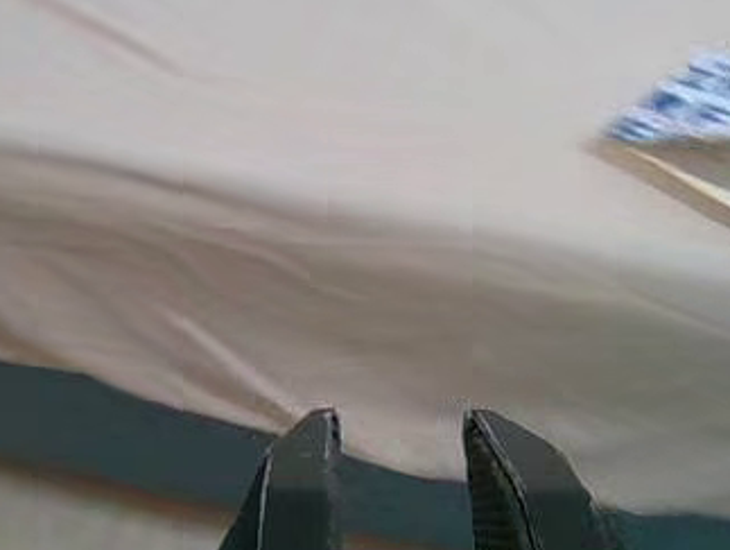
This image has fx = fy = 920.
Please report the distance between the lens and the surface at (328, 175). ~0.648m
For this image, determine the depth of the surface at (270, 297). ~0.667m
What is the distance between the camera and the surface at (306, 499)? ~0.085m
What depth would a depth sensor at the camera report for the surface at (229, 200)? ~0.632m
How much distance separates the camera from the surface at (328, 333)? ~0.680m
